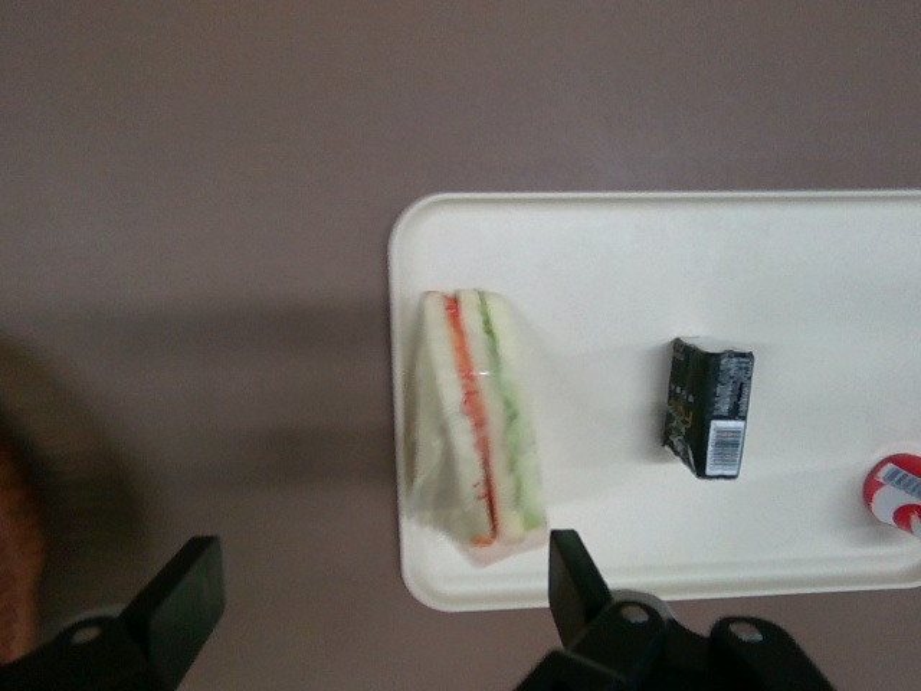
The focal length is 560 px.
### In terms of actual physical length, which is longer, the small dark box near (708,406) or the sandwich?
sandwich

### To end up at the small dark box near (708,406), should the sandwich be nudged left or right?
right

